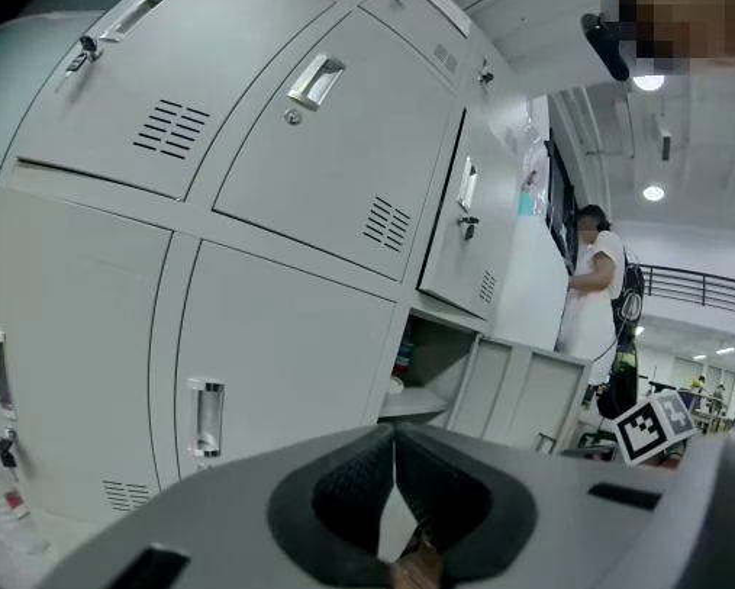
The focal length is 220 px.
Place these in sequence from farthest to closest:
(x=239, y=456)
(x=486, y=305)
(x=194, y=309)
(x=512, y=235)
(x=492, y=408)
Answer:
1. (x=512, y=235)
2. (x=486, y=305)
3. (x=492, y=408)
4. (x=239, y=456)
5. (x=194, y=309)

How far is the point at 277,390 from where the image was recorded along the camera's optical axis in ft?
0.82

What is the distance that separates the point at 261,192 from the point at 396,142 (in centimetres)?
21.4

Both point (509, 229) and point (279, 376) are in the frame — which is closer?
point (279, 376)

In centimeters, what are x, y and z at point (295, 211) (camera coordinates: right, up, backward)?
(-8.5, 9.8, -24.8)

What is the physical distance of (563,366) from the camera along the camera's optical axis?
288 mm

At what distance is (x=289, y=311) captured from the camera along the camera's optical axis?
0.835ft

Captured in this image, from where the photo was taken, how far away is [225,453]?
0.21 meters

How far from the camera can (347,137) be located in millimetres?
268

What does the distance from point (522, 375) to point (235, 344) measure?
0.48 m

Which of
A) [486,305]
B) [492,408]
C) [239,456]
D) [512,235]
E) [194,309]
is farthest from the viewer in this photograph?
[512,235]

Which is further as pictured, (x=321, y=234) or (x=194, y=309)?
(x=321, y=234)

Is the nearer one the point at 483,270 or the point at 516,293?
the point at 483,270

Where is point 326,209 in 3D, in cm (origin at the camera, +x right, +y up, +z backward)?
(-5.1, 10.6, -26.7)

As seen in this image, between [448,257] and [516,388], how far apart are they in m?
0.30

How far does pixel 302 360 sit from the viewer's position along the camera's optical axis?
0.27 meters

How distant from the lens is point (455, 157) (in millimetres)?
365

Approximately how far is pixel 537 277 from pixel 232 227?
0.69m

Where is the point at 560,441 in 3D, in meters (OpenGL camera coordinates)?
(0.330, -0.248, -0.240)

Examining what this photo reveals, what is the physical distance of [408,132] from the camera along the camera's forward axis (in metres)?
0.32

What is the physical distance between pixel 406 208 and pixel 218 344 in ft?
1.02

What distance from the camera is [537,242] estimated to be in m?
0.50

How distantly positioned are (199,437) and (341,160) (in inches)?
15.32
